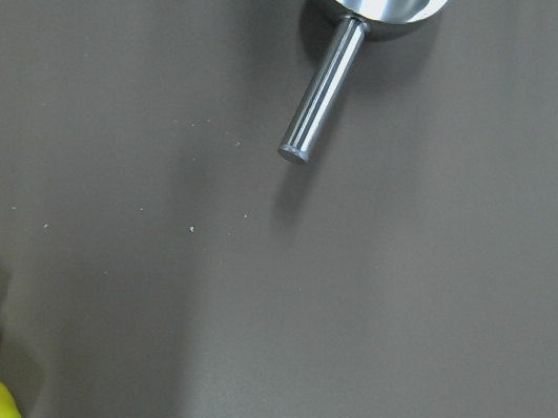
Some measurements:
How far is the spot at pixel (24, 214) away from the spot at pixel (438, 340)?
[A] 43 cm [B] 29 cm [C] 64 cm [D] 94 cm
[B] 29 cm
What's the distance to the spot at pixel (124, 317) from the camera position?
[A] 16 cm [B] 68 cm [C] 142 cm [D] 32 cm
[D] 32 cm
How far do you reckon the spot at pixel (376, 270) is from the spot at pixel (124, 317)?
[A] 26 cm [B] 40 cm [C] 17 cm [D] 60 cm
[C] 17 cm
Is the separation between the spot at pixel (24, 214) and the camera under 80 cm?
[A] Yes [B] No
[A] Yes
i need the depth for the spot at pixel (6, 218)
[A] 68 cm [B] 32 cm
[B] 32 cm
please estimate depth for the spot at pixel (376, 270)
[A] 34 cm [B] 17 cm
[A] 34 cm
